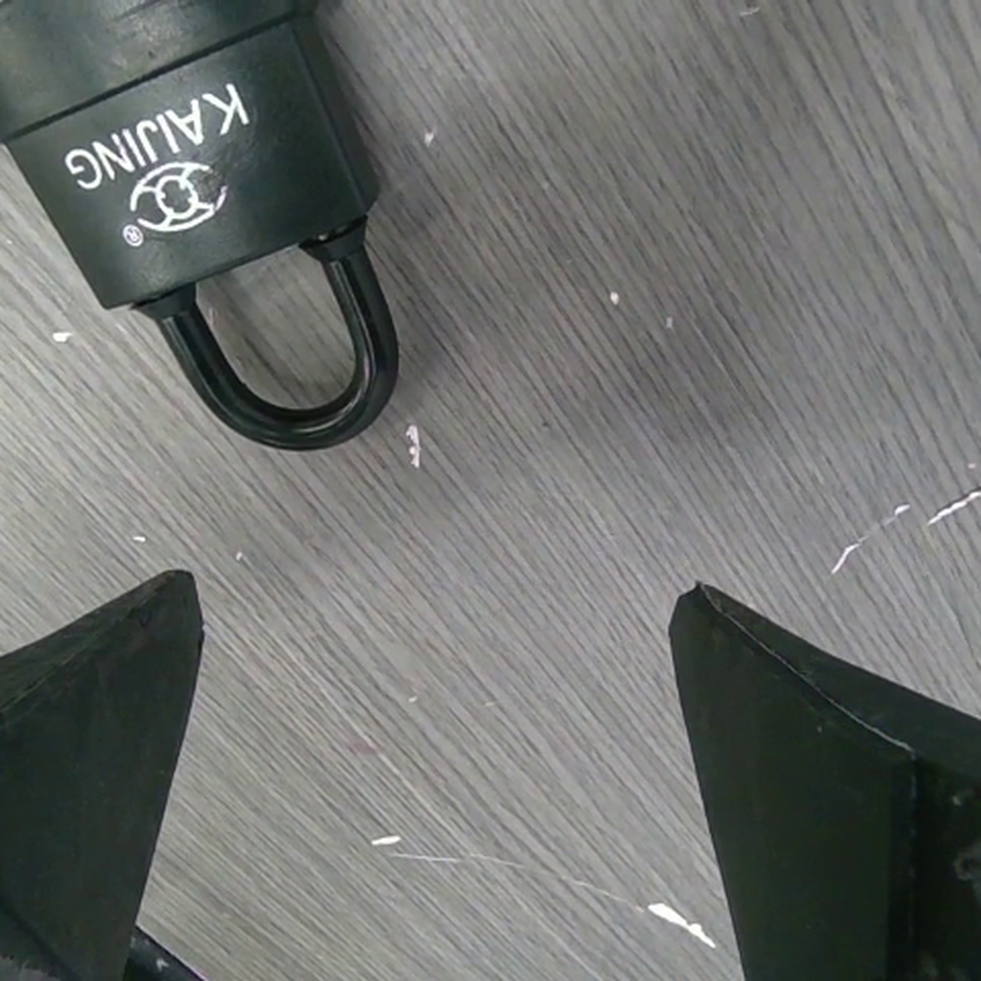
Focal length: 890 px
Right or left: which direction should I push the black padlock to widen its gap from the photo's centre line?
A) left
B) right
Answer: A) left
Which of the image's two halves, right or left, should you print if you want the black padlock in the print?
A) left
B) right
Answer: A) left
